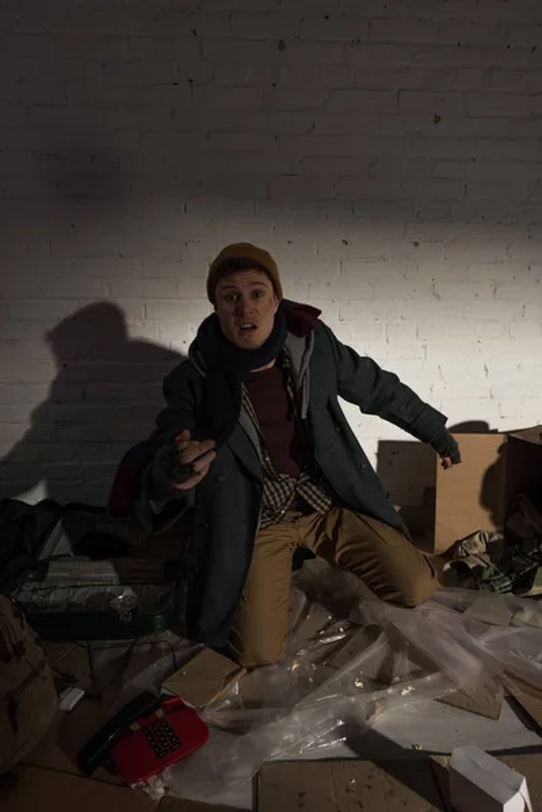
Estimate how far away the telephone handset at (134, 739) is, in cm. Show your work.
Opposite edges: (85, 774), (183, 701)
True size ~ 28.7 cm
Size in the image = sqrt((183 - 85)**2 + (774 - 701)**2) = 122 px
Focal length ~ 570 px
Distance from the camera = focal length * true size / size in the image = 570 * 28.7 / 122 = 134.1 cm
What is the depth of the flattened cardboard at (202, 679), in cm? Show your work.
Opposite edges: (161, 689), (244, 669)
True size ~ 23.0 cm
Size in the image = sqrt((244 - 161)**2 + (689 - 669)**2) = 85 px
Distance from the camera = focal length * true size / size in the image = 570 * 23.0 / 85 = 154.2 cm
